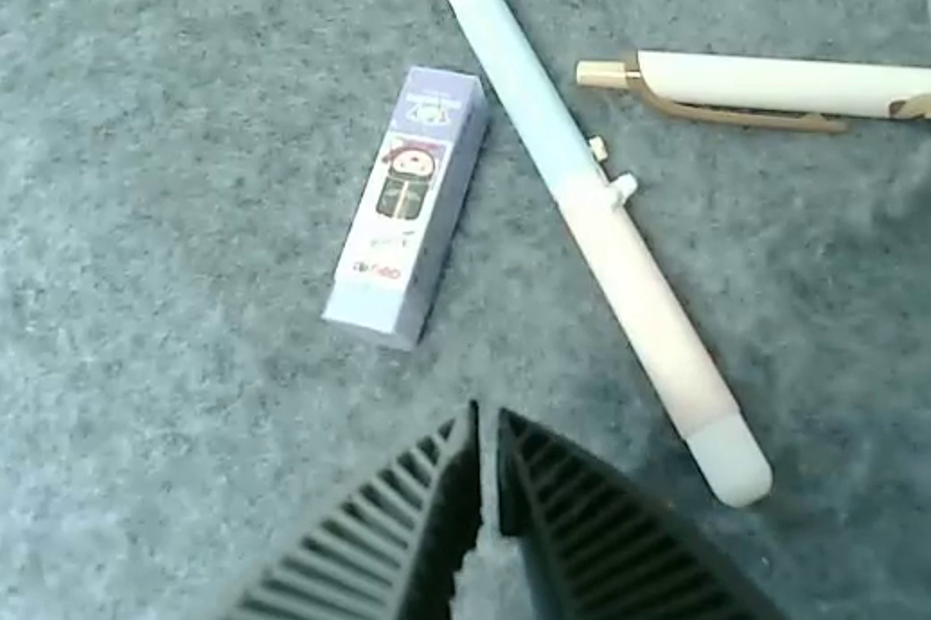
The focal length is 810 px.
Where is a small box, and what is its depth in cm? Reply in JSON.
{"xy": [394, 250], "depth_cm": 16.2}
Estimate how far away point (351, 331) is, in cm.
16.8
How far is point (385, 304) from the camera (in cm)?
15.9
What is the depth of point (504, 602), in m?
0.150
